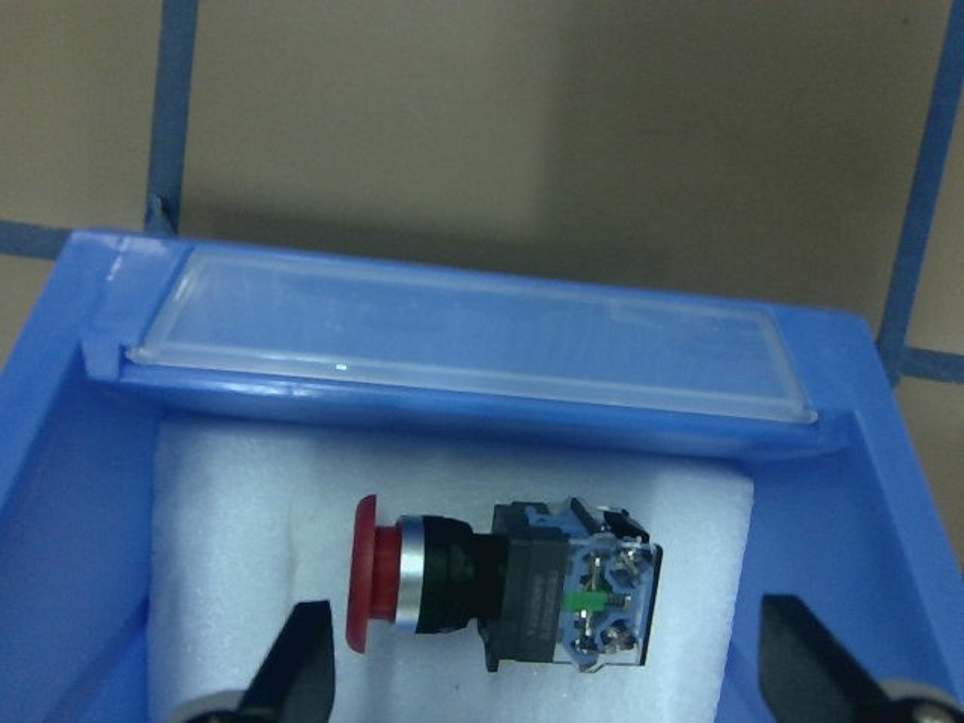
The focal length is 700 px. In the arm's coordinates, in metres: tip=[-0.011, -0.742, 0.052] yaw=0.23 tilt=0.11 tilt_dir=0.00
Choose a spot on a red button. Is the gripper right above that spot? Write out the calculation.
Red button: pixel (503, 580)
Where the gripper would land: (528, 579)
Offset right in the picture ≈ -0.006 m
Offset up in the picture ≈ -0.001 m
Picture right, in the arm's axes = (cos(yaw), sin(yaw)) = (cos(0.23), sin(0.23)) = (0.974, 0.228)
Picture up, in the arm's axes = (-sin(yaw), cos(yaw)) = (-0.228, 0.974)
Move = offset right × picture right + offset up × picture up = -0.006 × (0.974, 0.228) + (-0.001) × (-0.228, 0.974) = (-0.006, -0.002) m
Goal = tip + move = (-0.011, -0.742) + (-0.006, -0.002) = (-0.017, -0.744) m
Length of the move = √((-0.006)² + (-0.002)²) = 0.006 m
Lined up (within 0.02 m)? 0.006 < 0.02, so yes
